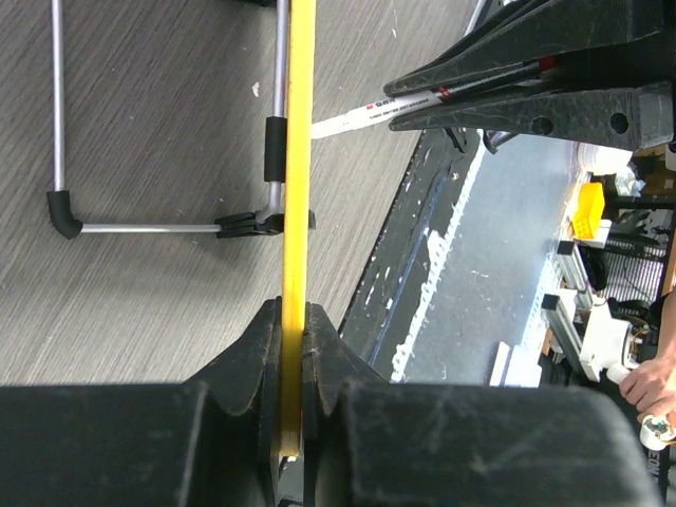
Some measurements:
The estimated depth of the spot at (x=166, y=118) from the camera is 10.6 inches.
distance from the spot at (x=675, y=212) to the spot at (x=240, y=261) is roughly 120.4 inches
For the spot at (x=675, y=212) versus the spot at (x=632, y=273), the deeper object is the spot at (x=632, y=273).
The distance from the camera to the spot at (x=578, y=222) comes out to 37.6 inches.
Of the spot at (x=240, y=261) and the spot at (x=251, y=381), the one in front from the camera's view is the spot at (x=251, y=381).
